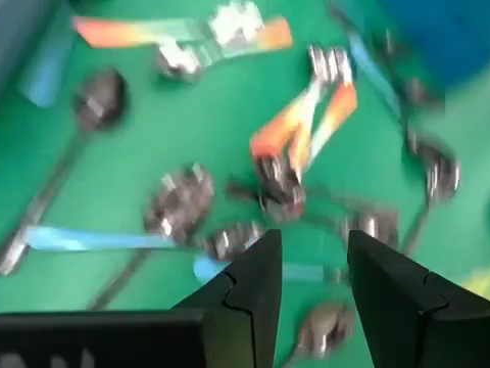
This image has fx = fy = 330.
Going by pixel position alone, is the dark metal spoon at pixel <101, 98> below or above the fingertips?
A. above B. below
A
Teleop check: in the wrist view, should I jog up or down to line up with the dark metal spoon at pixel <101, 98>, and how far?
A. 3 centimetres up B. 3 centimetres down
A
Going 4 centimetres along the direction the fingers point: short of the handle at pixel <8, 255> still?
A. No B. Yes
B
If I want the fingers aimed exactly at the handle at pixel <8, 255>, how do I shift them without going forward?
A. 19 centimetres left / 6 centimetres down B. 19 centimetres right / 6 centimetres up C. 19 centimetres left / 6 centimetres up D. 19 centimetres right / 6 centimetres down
A
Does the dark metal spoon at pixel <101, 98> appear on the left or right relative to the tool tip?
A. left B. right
A
